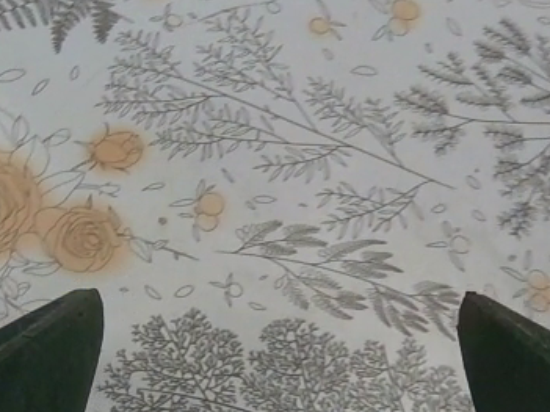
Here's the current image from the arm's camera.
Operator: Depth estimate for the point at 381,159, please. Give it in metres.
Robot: 0.268
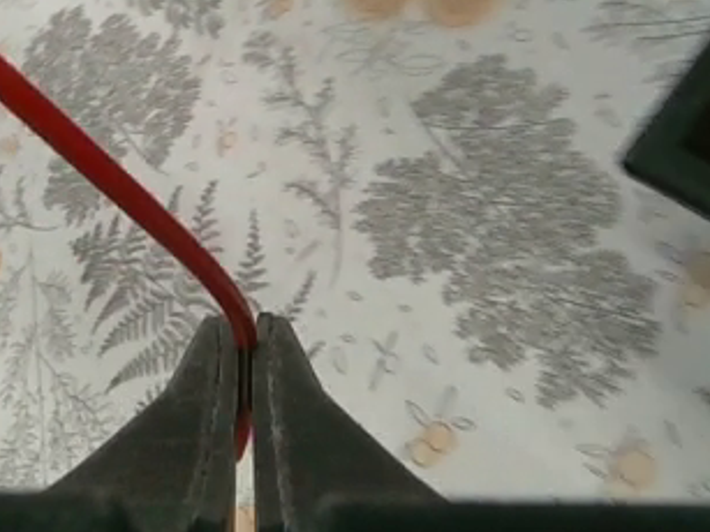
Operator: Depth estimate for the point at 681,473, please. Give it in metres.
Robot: 0.262
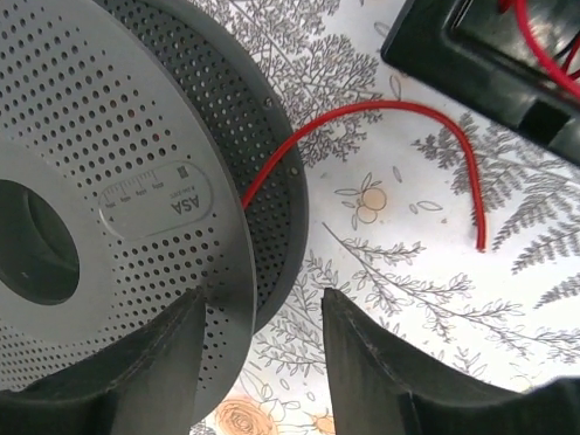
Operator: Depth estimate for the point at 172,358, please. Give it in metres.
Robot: 0.097
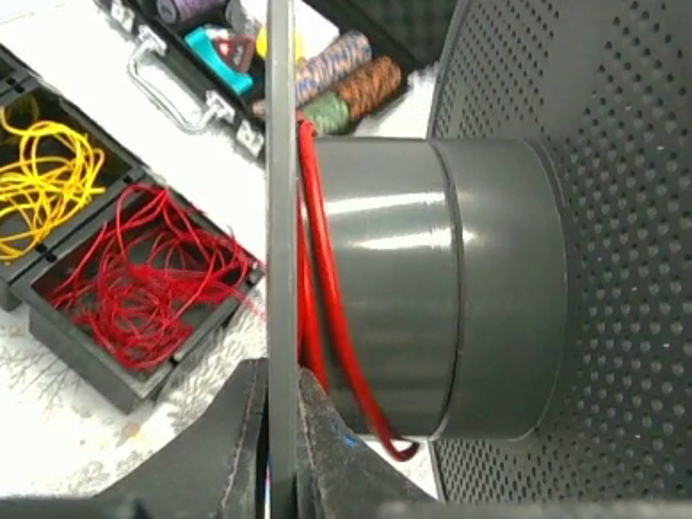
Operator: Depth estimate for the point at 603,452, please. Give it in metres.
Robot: 0.141
